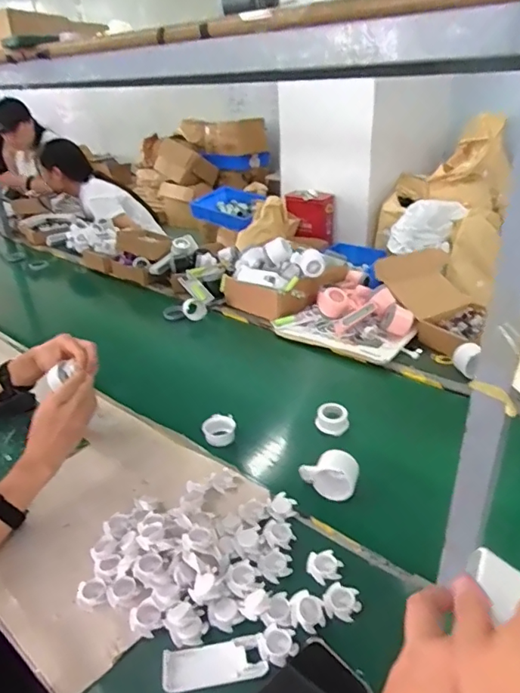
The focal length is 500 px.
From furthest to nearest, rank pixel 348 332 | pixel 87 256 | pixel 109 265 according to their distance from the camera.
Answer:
1. pixel 87 256
2. pixel 109 265
3. pixel 348 332

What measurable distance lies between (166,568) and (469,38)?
2.038ft

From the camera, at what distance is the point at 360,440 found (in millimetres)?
1214

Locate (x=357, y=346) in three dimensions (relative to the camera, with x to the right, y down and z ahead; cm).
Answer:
(22.2, -0.1, 114.3)

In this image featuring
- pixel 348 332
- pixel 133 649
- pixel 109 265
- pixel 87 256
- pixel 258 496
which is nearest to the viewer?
pixel 133 649

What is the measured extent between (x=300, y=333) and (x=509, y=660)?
0.98 meters

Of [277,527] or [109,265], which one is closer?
[277,527]

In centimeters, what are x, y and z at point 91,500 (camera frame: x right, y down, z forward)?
(-26.8, 24.4, 79.8)

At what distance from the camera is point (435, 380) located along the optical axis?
40.97 inches

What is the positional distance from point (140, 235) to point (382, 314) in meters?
0.95

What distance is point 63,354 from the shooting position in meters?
0.81

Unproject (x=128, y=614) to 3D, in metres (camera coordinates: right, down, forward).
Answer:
(-0.154, 0.316, 0.593)

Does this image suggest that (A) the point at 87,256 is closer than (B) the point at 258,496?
No

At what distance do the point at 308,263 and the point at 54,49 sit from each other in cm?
74.5

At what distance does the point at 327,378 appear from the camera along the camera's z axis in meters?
1.26

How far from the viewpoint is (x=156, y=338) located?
6.589ft

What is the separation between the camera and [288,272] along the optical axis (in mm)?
1351

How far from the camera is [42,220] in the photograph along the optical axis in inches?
98.76

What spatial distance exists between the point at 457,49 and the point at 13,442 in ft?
3.04

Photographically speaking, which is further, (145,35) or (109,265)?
(109,265)

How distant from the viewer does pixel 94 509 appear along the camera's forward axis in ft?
2.57

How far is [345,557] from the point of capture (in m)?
0.64

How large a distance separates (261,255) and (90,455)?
750 mm
